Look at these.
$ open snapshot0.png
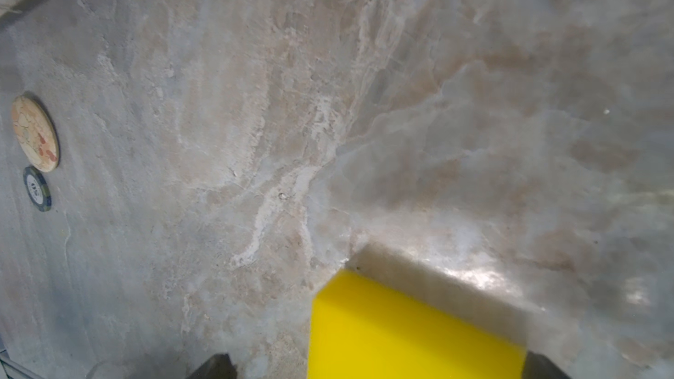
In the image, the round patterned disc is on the left.
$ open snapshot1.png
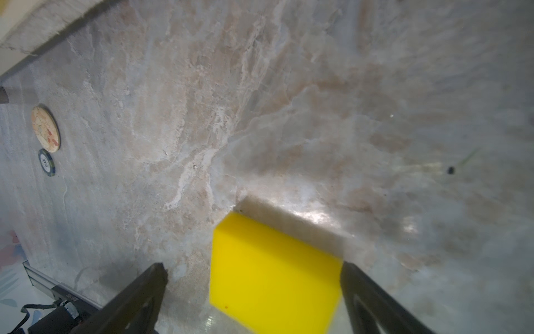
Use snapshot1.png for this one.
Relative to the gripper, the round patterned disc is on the left.
